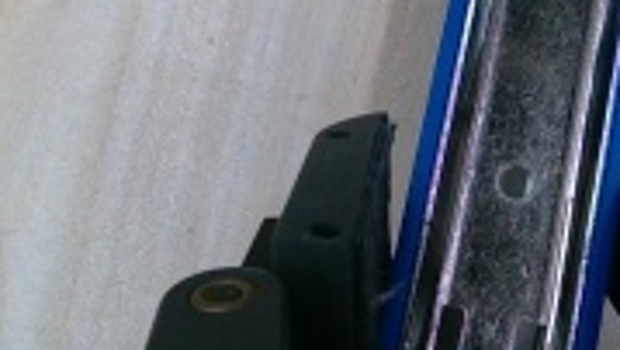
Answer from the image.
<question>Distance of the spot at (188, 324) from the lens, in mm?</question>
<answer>approximately 71 mm</answer>
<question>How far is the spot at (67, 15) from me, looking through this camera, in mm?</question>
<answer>approximately 140 mm</answer>
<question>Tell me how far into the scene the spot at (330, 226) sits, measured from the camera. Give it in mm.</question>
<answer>approximately 78 mm</answer>
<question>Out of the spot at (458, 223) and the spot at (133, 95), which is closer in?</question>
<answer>the spot at (458, 223)</answer>
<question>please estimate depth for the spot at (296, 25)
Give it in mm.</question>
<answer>approximately 132 mm</answer>
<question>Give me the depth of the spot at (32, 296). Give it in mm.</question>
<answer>approximately 132 mm</answer>
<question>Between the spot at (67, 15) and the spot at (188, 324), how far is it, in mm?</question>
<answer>approximately 85 mm</answer>
